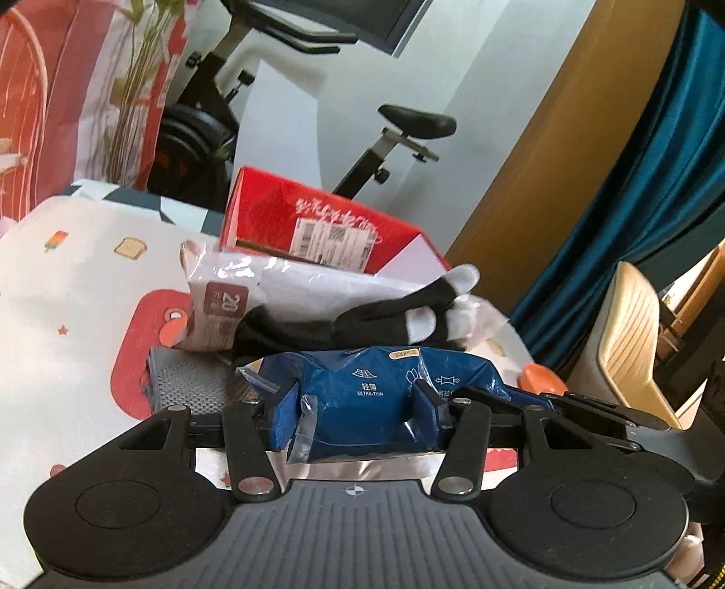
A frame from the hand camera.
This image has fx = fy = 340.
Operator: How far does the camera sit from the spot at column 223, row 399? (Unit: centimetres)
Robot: Around 26.9 cm.
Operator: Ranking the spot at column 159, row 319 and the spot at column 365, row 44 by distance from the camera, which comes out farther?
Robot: the spot at column 365, row 44
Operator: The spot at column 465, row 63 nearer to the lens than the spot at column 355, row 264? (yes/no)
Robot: no
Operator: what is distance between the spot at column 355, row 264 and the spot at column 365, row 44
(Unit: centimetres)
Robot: 99.3 cm or so.
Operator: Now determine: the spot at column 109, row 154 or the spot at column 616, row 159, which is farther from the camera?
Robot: The spot at column 616, row 159.
